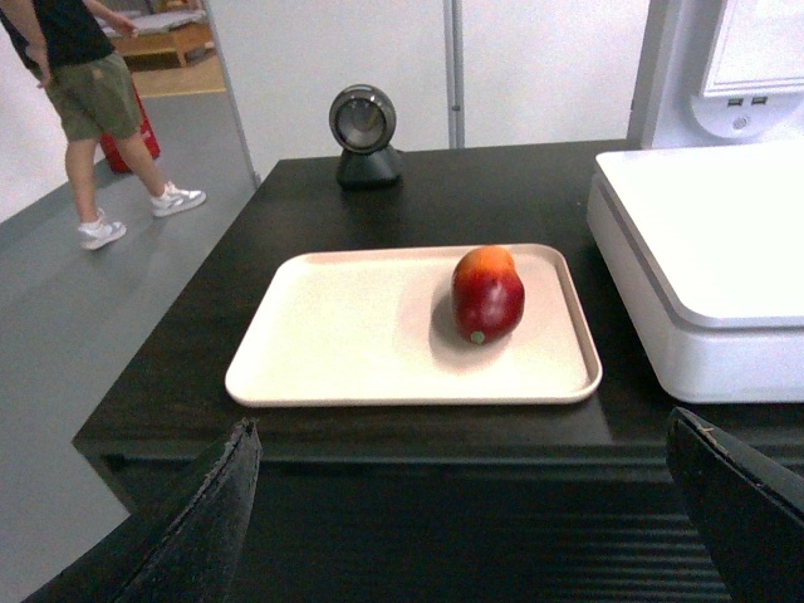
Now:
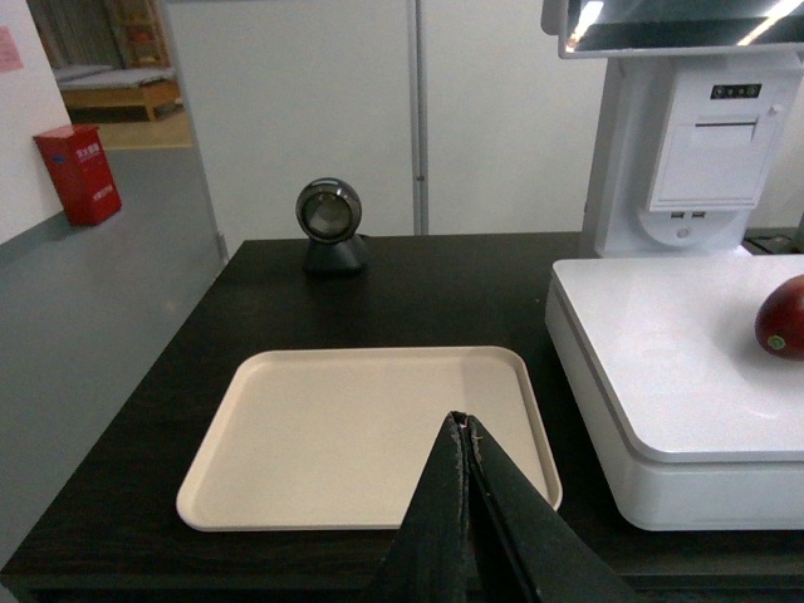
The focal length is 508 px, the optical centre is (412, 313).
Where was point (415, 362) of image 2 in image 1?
[452, 261]
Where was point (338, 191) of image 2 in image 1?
[372, 97]
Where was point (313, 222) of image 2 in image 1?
[346, 133]
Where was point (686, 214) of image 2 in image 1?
[745, 100]
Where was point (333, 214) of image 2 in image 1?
[367, 123]
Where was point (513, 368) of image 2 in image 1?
[552, 263]
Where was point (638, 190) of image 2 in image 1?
[691, 75]
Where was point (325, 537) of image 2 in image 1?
[367, 411]
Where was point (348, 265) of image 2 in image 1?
[384, 176]
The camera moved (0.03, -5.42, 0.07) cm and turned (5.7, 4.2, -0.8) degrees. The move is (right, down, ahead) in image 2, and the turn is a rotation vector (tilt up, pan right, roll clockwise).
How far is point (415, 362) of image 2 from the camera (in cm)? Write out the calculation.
Same point in image 1: (452, 261)
Lens distortion: small
Corrected for the turn = (452, 261) rotated by (-5.7, -4.2, 0.8) degrees = (415, 312)
Shift in y = 312 - 362 = -50 px
Pixels from centre = 312 - 313 = -1 px
Depth = (focal length * move down - pixels from centre * move ahead) / shift = (508 * (-5.42) - (-1) * 0.07) / (-50) = (-2753.36 - (-0.07)) / (-50) = -2753.29 / (-50) = 55.1 cm
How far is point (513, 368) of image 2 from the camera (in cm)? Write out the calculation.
Same point in image 1: (552, 263)
Lens distortion: small
Corrected for the turn = (552, 263) rotated by (-5.7, -4.2, 0.8) degrees = (512, 316)
Shift in y = 316 - 368 = -52 px
Pixels from centre = 316 - 313 = 3 px
Depth = (focal length * move down - pixels from centre * move ahead) / shift = (508 * (-5.42) - 3 * 0.07) / (-52) = (-2753.36 - 0.21) / (-52) = -2753.57 / (-52) = 53.0 cm
